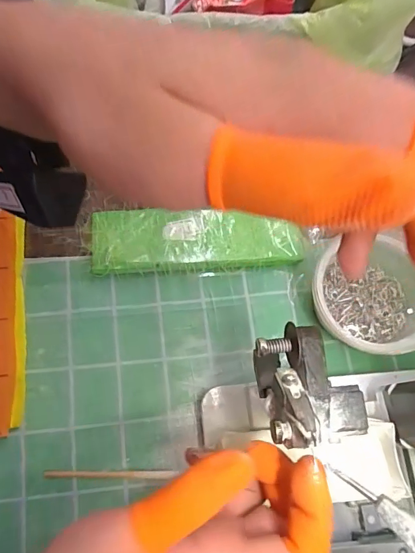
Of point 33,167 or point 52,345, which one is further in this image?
point 52,345

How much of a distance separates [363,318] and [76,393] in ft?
0.78

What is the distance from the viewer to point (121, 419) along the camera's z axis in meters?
0.30

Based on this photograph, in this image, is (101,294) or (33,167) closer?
(33,167)

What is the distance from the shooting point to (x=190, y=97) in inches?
4.44

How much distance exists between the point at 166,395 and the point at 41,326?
4.71 inches

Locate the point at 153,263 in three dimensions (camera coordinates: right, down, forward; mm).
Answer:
(-48, -10, 339)

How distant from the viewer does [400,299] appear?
33.9cm

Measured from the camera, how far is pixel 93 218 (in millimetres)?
351

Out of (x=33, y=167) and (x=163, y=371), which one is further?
(x=163, y=371)

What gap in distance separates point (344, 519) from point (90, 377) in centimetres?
21.7

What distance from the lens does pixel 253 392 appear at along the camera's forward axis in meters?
0.29

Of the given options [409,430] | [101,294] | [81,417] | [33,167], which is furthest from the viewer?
[101,294]

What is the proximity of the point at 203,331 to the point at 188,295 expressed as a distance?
3.4 centimetres

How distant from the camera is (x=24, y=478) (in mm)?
284

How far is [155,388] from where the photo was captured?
1.033ft

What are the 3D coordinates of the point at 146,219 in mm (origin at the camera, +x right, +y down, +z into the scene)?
(-55, -48, 352)

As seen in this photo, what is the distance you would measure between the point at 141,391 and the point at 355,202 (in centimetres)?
26.1

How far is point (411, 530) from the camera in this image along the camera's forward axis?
5.76 inches

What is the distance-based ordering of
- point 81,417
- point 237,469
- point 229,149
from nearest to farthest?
point 229,149 < point 237,469 < point 81,417

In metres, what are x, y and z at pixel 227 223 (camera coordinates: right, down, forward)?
(0.016, -0.044, 0.355)

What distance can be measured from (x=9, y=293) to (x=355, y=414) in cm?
26.2

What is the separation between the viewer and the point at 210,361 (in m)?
0.33
